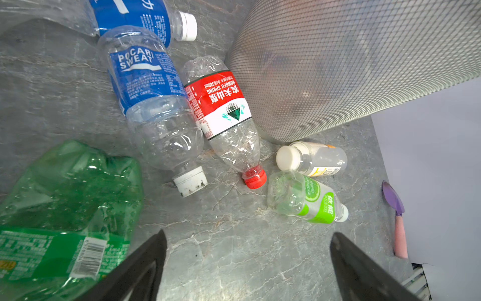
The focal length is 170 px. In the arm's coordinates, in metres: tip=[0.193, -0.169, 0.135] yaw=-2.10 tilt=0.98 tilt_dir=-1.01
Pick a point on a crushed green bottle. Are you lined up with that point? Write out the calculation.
Crushed green bottle: at (71, 208)
Spot straight below the gripper: (178, 232)
Offset right in the image ≈ -0.090 m
Offset up in the image ≈ 0.021 m
Image right, in the arm's axes = (cos(yaw), sin(yaw)) = (cos(-2.10), sin(-2.10)) = (-0.505, -0.863)
Image up, in the arm's axes = (-sin(yaw), cos(yaw)) = (0.863, -0.505)
Move = offset right × image right + offset up × image up = -0.090 × (-0.505, -0.863) + 0.021 × (0.863, -0.505) = (0.064, 0.067) m
Goal = tip + move = (0.193, -0.169) + (0.064, 0.067) = (0.257, -0.102) m
Distance to move = √(0.064² + 0.067²) = 0.093 m
Lined up (within 0.02 m)? 0.093 ≥ 0.02, so no
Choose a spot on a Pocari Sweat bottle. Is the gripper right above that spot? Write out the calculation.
Pocari Sweat bottle: at (149, 90)
Spot straight below the gripper: (178, 232)
Offset right in the image ≈ -0.057 m
Offset up in the image ≈ 0.116 m
Image right, in the arm's axes = (cos(yaw), sin(yaw)) = (cos(-2.10), sin(-2.10)) = (-0.505, -0.863)
Image up, in the arm's axes = (-sin(yaw), cos(yaw)) = (0.863, -0.505)
Move = offset right × image right + offset up × image up = -0.057 × (-0.505, -0.863) + 0.116 × (0.863, -0.505) = (0.129, -0.009) m
Goal = tip + move = (0.193, -0.169) + (0.129, -0.009) = (0.322, -0.178) m
Distance to move = √(0.129² + (-0.009)²) = 0.129 m
Lined up (within 0.02 m)? 0.129 ≥ 0.02, so no
